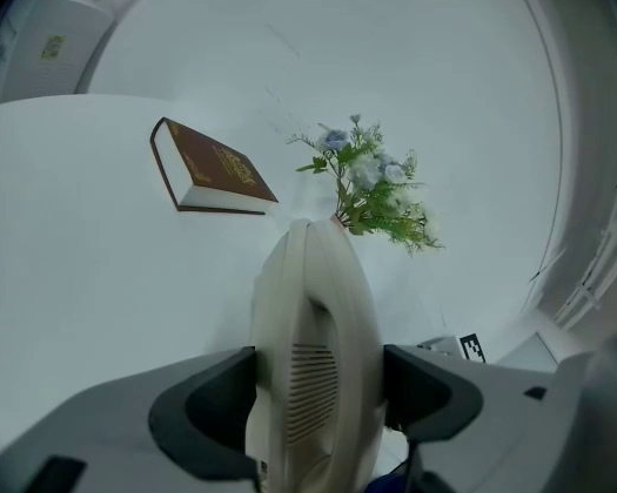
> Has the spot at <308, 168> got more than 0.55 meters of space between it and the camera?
No
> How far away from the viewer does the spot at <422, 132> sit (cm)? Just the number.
41
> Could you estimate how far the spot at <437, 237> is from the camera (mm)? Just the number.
282
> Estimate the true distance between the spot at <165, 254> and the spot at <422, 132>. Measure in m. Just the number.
0.63
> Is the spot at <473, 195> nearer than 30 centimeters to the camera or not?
No
